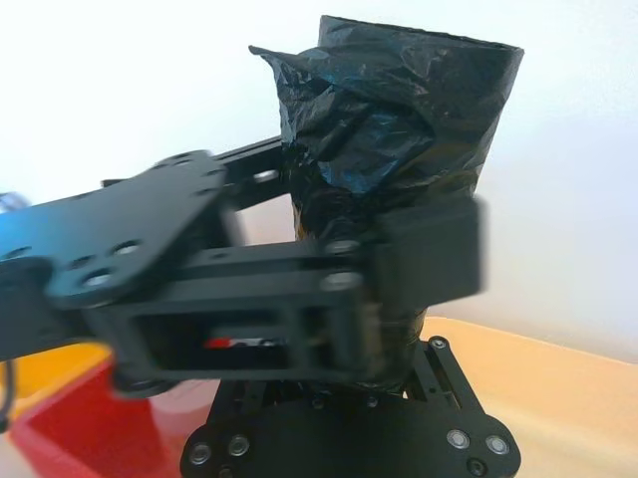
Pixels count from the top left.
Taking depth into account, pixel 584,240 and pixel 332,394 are 274 mm apart.
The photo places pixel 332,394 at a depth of 118 mm.
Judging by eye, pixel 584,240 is 300 mm from the camera.
